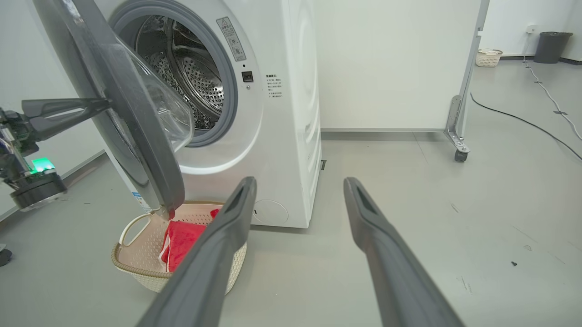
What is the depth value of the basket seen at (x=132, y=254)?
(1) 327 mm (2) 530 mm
(2)
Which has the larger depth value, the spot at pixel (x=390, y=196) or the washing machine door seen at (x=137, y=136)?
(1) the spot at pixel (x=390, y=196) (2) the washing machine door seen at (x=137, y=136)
(1)
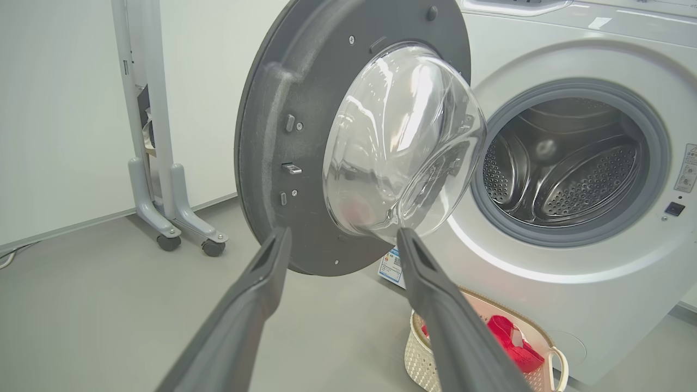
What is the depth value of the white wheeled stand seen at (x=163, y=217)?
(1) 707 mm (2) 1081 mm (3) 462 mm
(1)
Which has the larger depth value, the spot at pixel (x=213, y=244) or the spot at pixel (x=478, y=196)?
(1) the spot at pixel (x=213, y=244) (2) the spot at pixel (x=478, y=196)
(1)
